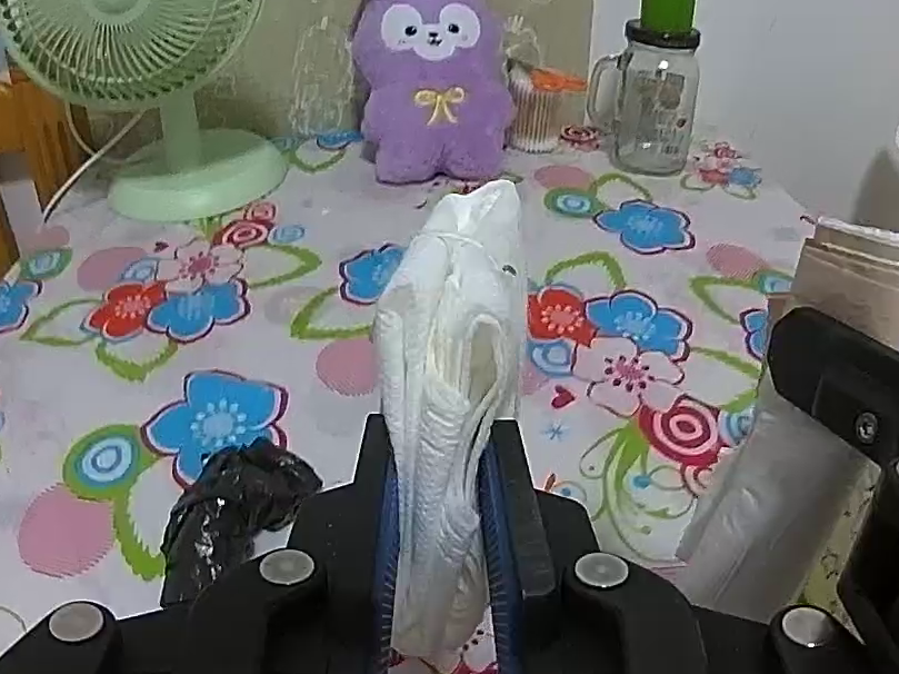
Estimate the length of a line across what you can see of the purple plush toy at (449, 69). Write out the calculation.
True size ~ 13.8 cm
Edge pixels: (359, 80), (506, 63)
Size in pixels = sqrt((506 - 359)**2 + (80 - 63)**2) = 148 px
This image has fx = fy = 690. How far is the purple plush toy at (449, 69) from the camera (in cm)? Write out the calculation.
Distance = focal length * true size / size in pixels = 690 * 13.8 / 148 = 64.3 cm
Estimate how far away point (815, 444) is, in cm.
11.7
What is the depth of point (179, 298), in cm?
46.4
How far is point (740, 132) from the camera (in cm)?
78.2
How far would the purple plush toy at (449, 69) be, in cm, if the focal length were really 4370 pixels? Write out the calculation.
Distance = focal length * true size / size in pixels = 4370 * 13.8 / 148 = 407.5 cm
